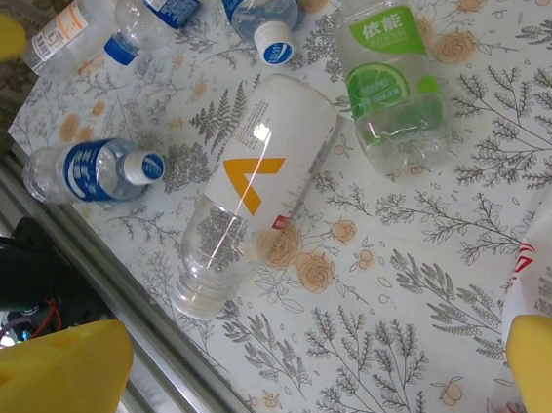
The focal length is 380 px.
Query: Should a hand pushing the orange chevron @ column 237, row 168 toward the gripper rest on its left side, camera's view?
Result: yes
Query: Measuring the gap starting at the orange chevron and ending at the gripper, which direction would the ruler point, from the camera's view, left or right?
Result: right
